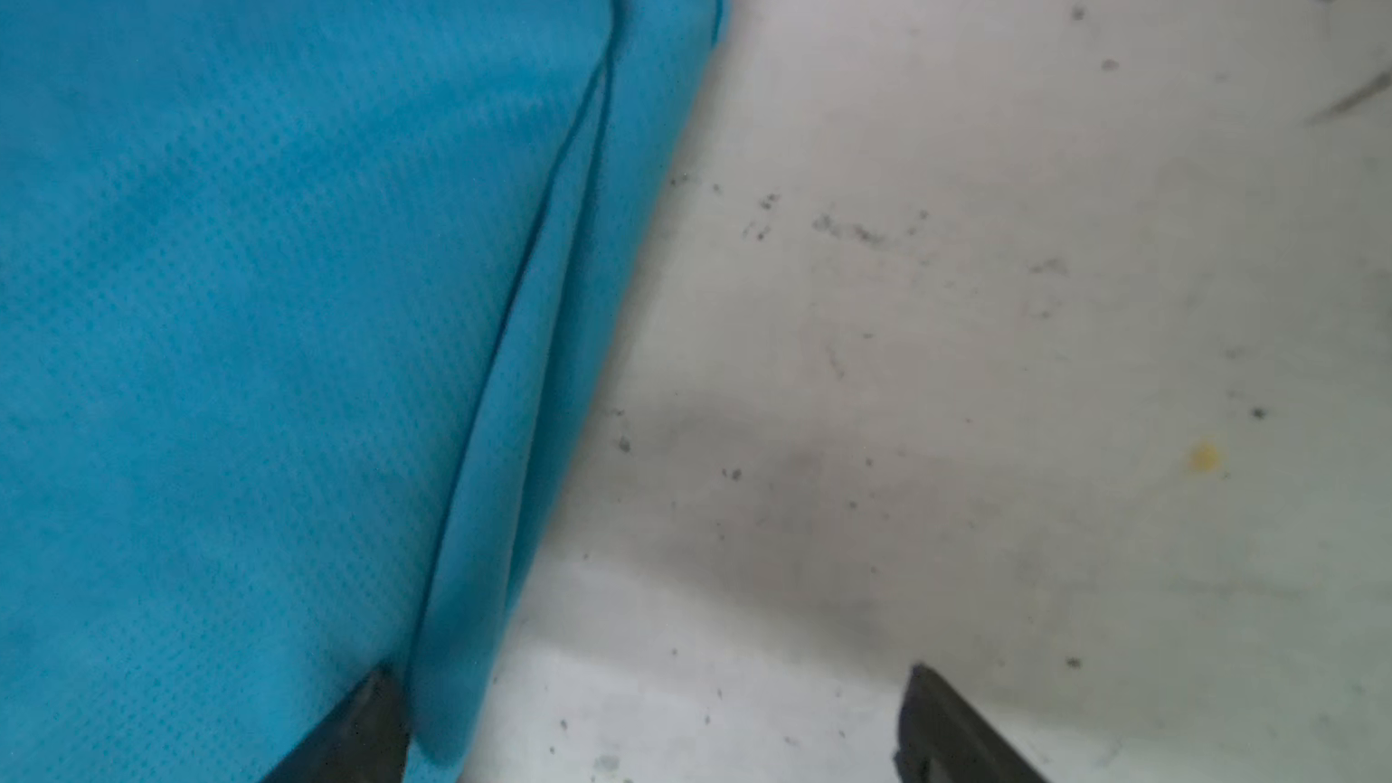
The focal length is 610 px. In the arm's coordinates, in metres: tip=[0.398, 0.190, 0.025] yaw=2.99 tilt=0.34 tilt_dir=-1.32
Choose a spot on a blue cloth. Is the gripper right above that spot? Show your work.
Blue cloth: pixel (241, 117)
Spot straight below the gripper: (664, 645)
Offset right in the image ≈ -0.054 m
Offset up in the image ≈ 0.080 m
Image right, in the arm's axes = (cos(yaw), sin(yaw)) = (cos(2.99), sin(2.99)) = (-0.989, 0.151)
Image up, in the arm's axes = (-sin(yaw), cos(yaw)) = (-0.151, -0.989)
Move = offset right × image right + offset up × image up = -0.054 × (-0.989, 0.151) + 0.080 × (-0.151, -0.989) = (0.041, -0.087) m
Goal = tip + move = (0.398, 0.190) + (0.041, -0.087) = (0.439, 0.103) m
Distance to move = √(0.041² + (-0.087)²) = 0.096 m
Lined up (within 0.02 m)? 0.096 ≥ 0.02, so no
